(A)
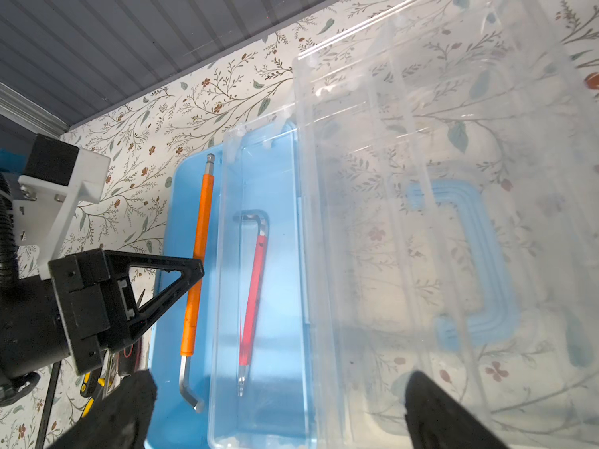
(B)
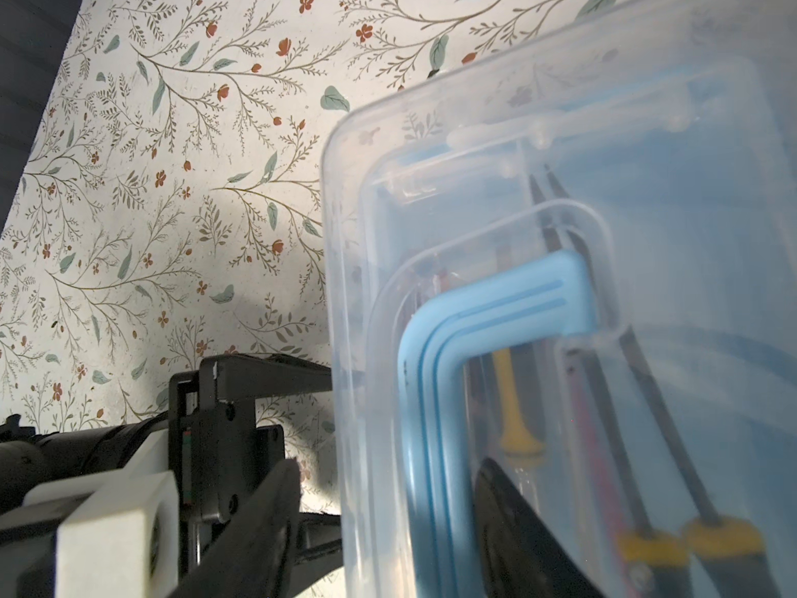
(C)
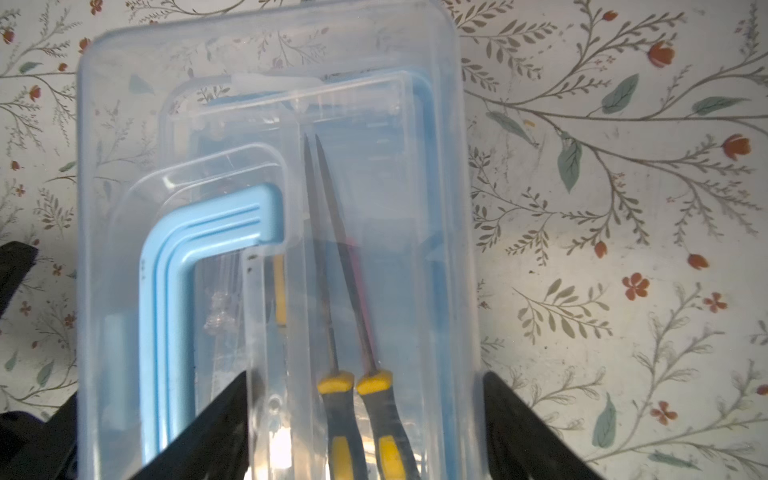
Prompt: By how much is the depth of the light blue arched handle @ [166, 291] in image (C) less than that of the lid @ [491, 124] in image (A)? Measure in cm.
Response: 14 cm

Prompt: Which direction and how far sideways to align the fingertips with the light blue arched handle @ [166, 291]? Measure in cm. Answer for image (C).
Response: left 7 cm

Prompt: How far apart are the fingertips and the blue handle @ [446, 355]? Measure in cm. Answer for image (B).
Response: 4 cm

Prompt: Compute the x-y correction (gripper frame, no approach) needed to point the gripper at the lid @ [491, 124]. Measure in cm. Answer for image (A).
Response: right 19 cm, up 6 cm

